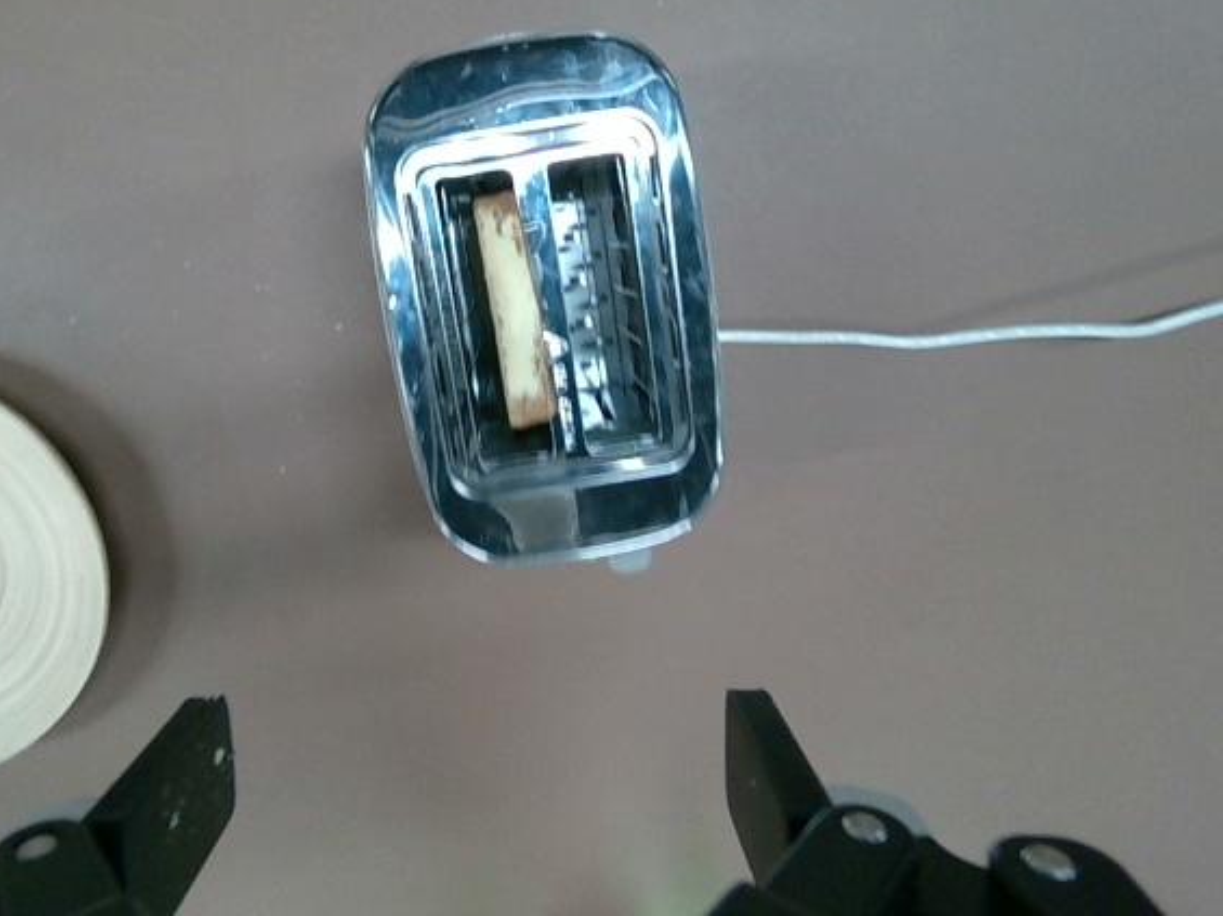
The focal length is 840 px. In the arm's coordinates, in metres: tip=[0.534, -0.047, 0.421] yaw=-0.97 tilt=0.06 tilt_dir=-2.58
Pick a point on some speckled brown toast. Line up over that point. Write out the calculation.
Speckled brown toast: at (511, 319)
Spot straight below the gripper: (509, 431)
Error right in the picture: about 0.002 m
Error up in the picture: about 0.058 m
Picture right, in the arm's axes = (cos(yaw), sin(yaw)) = (cos(-0.97), sin(-0.97)) = (0.565, -0.825)
Picture up, in the arm's axes = (-sin(yaw), cos(yaw)) = (0.825, 0.565)
Move = error right * picture right + error up * picture up = 0.002 * (0.565, -0.825) + 0.058 * (0.825, 0.565) = (0.049, 0.031) m
Goal = tip + move = (0.534, -0.047) + (0.049, 0.031) = (0.583, -0.016) m
Distance to move = sqrt(0.049^2 + 0.031^2) = 0.058 m
Lined up to begin with (within 0.02 m)? 0.058 >= 0.02, so no
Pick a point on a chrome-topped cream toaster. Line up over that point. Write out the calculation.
Chrome-topped cream toaster: at (553, 512)
Spot straight below the gripper: (509, 431)
Error right in the picture: about 0.021 m
Error up in the picture: about -0.039 m
Picture right, in the arm's axes = (cos(yaw), sin(yaw)) = (cos(-0.97), sin(-0.97)) = (0.565, -0.825)
Picture up, in the arm's axes = (-sin(yaw), cos(yaw)) = (0.825, 0.565)
Move = error right * picture right + error up * picture up = 0.021 * (0.565, -0.825) + (-0.039) * (0.825, 0.565) = (-0.020, -0.039) m
Goal = tip + move = (0.534, -0.047) + (-0.020, -0.039) = (0.514, -0.086) m
Distance to move = sqrt((-0.020)^2 + (-0.039)^2) = 0.044 m
Lined up to begin with (within 0.02 m)? 0.044 >= 0.02, so no
